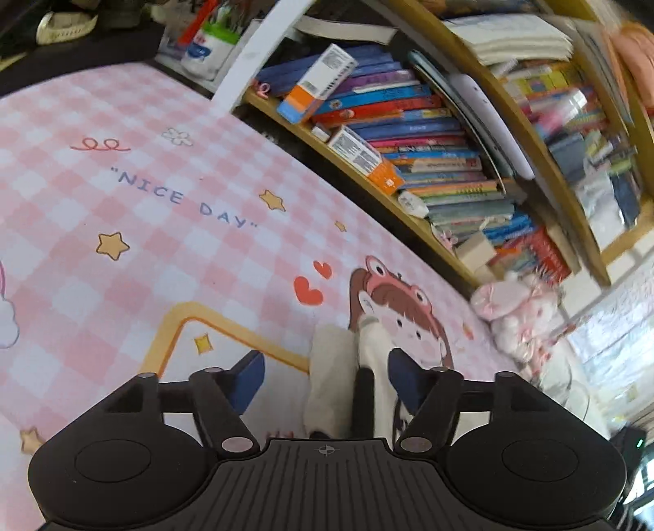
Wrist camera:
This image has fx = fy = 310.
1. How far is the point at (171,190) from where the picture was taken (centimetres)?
24.4
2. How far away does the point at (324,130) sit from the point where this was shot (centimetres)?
47.0
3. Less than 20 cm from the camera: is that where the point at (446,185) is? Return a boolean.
False
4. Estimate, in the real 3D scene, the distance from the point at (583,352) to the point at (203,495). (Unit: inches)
69.9
